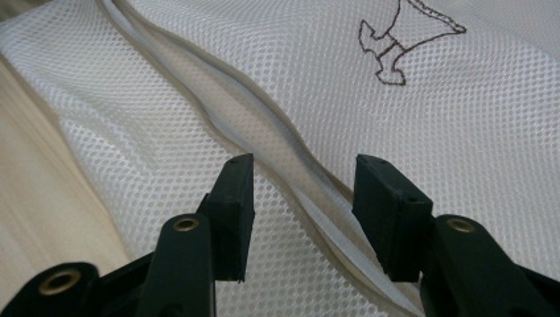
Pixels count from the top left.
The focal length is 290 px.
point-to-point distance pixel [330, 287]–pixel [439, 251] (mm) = 79
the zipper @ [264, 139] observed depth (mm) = 163
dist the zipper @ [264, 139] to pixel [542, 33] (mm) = 241
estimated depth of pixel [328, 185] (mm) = 153
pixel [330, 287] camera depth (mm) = 131
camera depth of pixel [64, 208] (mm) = 143
